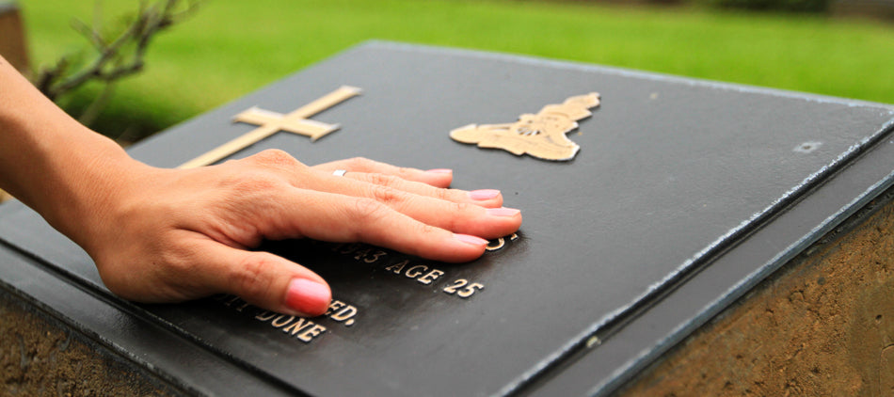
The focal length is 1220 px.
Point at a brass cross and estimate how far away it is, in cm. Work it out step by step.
Location: (278, 125)
Endpoints: (178, 166), (359, 93)
Size in the image = sqrt((359 - 178)^2 + (166 - 93)^2) = 195 px
Physical size ≈ 8.5 cm
Distance from the camera = focal length * physical size / size in the image = 1220 * 8.5 / 195 = 53.2 cm
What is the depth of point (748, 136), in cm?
44.8
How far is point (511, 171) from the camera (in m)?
0.451
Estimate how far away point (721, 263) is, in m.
0.376
